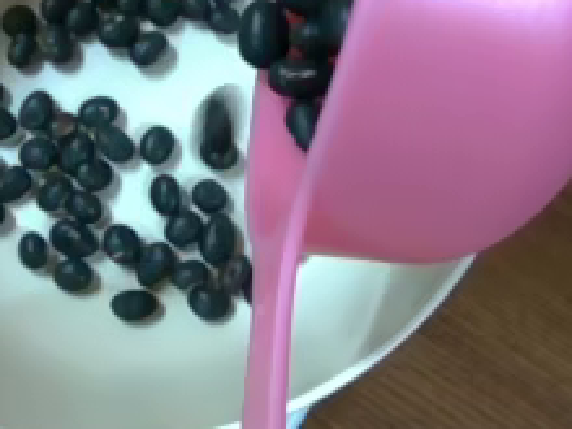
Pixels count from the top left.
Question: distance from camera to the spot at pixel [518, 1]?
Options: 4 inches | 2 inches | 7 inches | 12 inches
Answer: 4 inches

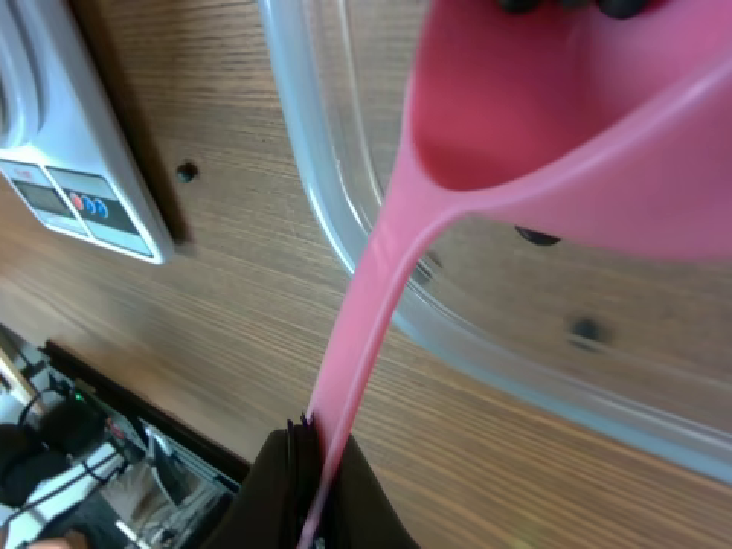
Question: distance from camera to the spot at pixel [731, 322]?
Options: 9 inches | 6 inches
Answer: 6 inches

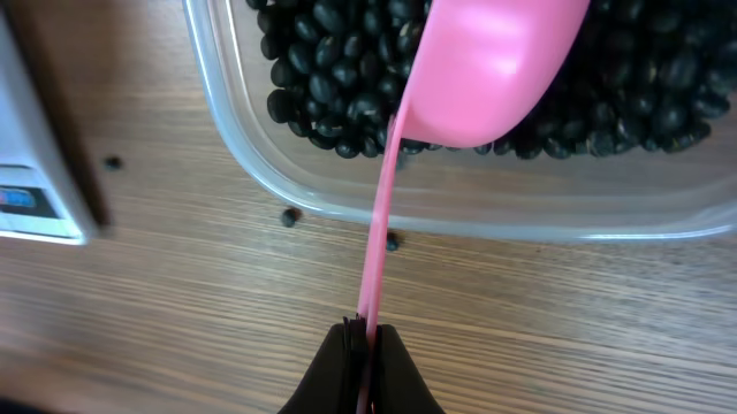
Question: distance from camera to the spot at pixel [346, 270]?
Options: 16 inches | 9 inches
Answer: 9 inches

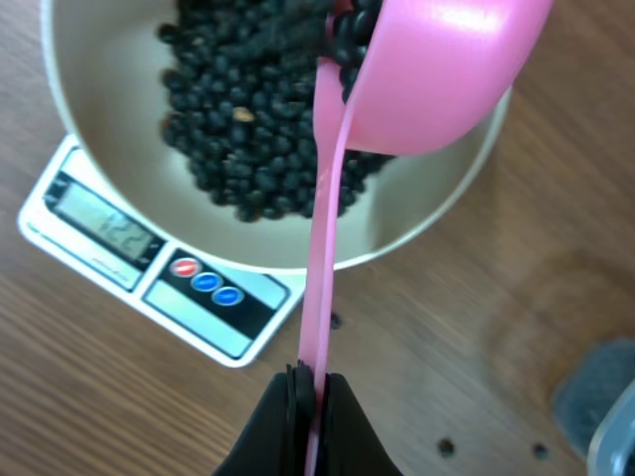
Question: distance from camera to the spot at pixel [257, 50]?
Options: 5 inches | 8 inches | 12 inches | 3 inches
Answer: 8 inches

